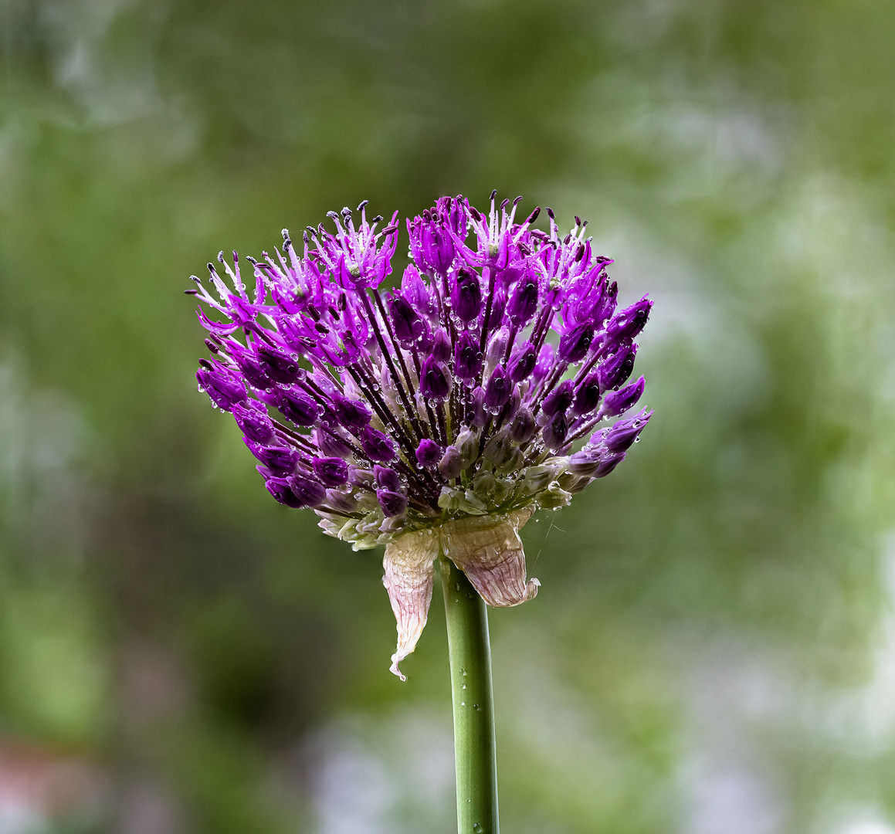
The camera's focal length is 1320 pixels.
[request] the purple flower @ column 428, row 384 broader than 10 centimeters
Answer yes or no.
[reply] no
